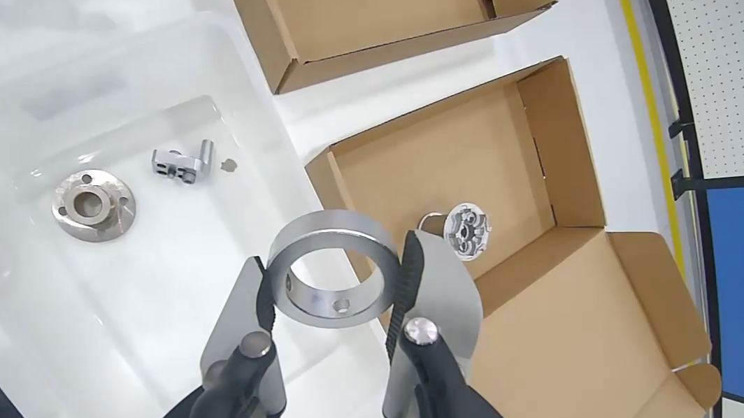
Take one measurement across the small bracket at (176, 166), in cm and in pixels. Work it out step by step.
Real size ≈ 4.5 cm
Edge pixels: (153, 171), (211, 159)
Apparent size = √((211 − 153)² + (171 − 159)²) = 59 px
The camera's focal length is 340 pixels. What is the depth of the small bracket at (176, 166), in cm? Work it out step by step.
Distance = focal length × real size ÷ apparent size = 340 × 4.5 ÷ 59 = 25.9 cm
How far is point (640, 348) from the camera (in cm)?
40.5
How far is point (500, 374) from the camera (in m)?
0.34
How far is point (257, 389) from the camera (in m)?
0.08
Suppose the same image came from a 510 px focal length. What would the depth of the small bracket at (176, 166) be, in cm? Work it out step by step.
Distance = focal length × real size ÷ apparent size = 510 × 4.5 ÷ 59 = 38.9 cm
